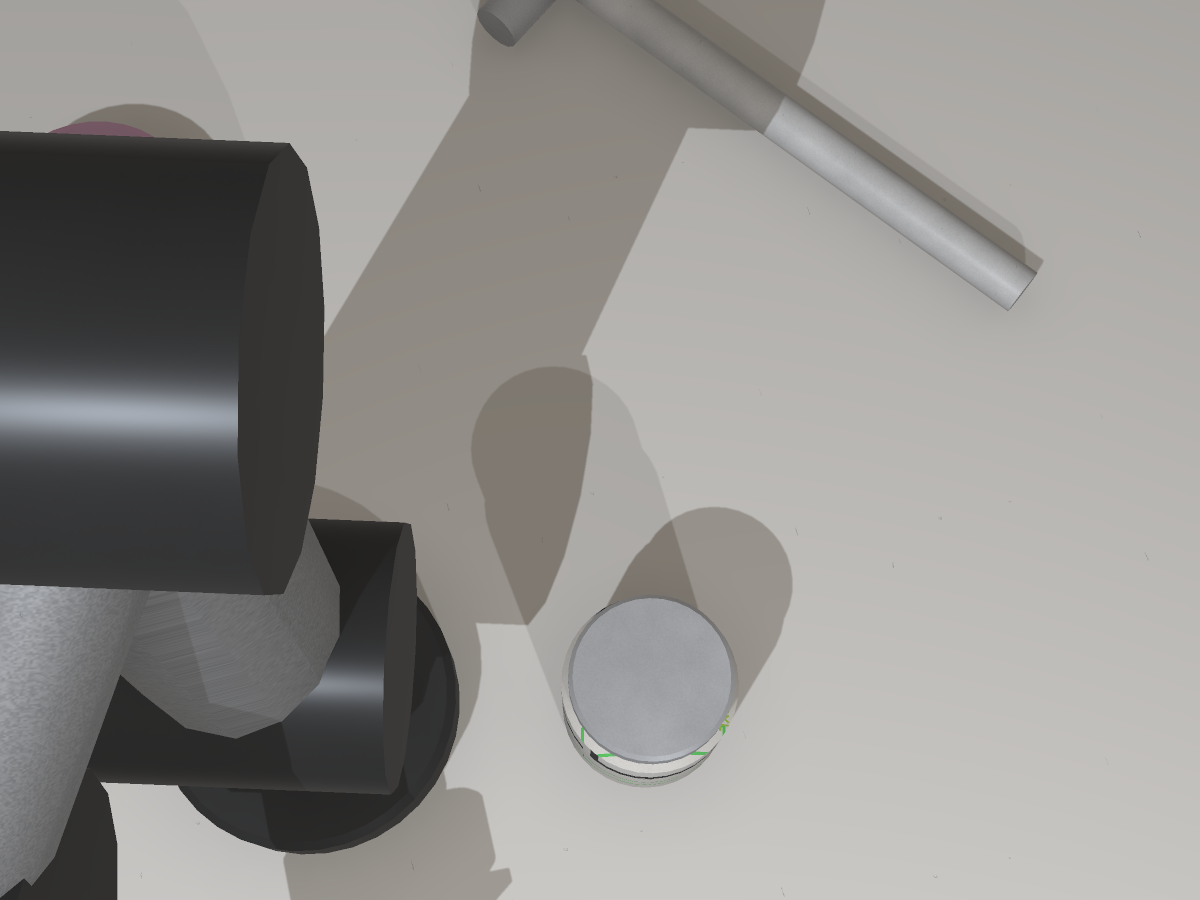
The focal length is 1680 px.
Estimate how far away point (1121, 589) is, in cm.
85.2
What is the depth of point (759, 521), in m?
0.86
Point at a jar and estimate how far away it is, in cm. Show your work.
Location: (648, 690)
Edge pixels: (572, 640), (719, 738)
Size in pixels = √((719 - 572)² + (738 - 640)²) = 177 px
Actual size ≈ 7.7 cm
Depth = focal length · actual size / size in pixels = 1680 · 7.7 / 177 = 73.1 cm
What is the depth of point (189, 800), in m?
0.79
